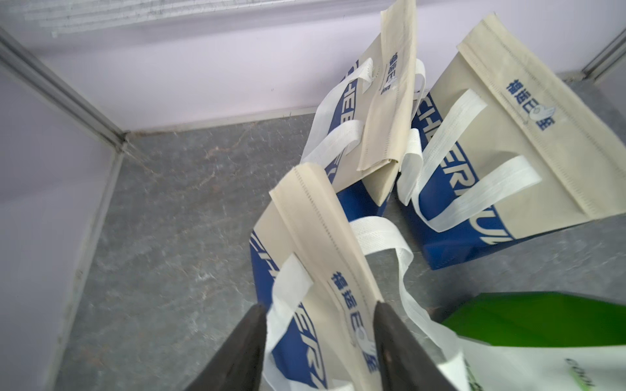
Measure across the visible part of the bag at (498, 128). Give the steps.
Actual size ≈ 19.4 cm
Edges: (469, 33), (532, 237)
Size in pixels = √((532 − 469)² + (237 − 33)²) = 214 px
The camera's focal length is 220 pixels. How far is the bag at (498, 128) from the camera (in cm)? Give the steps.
Depth = focal length × actual size / size in pixels = 220 × 19.4 / 214 = 19.9 cm
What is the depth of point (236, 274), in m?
0.378
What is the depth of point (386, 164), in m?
0.170
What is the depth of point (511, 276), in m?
0.356
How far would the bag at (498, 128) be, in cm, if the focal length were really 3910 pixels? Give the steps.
Depth = focal length × actual size / size in pixels = 3910 × 19.4 / 214 = 354.5 cm
